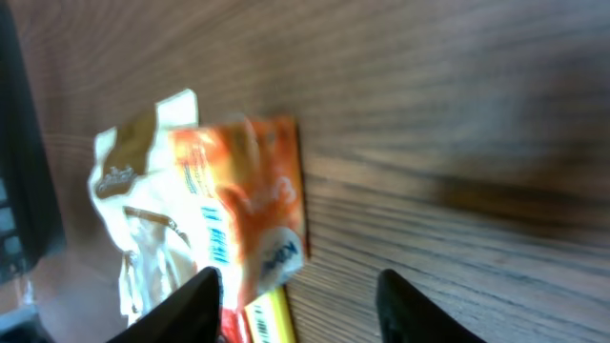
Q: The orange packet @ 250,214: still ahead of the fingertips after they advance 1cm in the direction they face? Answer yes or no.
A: Yes
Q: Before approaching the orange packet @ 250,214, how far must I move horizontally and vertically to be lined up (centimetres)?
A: 2.0cm left and 0.5cm up to line up with the orange packet @ 250,214.
